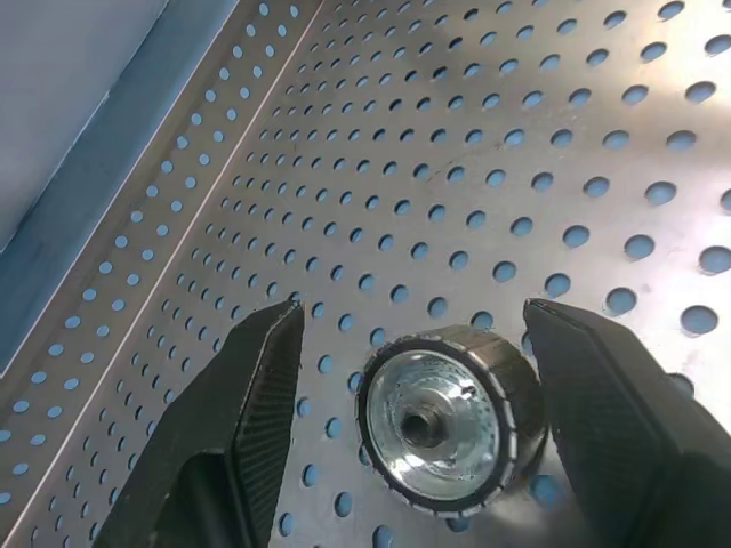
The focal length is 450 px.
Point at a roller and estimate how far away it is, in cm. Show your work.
Pixel: (451, 427)
Edge pixels: (396, 339), (504, 488)
Apparent span = √((504 − 396)² + (488 − 339)²) = 184 px
Real span ≈ 3.6 cm
Depth = focal length × real span ÷ apparent span = 450 × 3.6 ÷ 184 = 8.8 cm
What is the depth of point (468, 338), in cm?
10.0
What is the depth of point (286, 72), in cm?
26.9
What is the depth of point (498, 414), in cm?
8.6
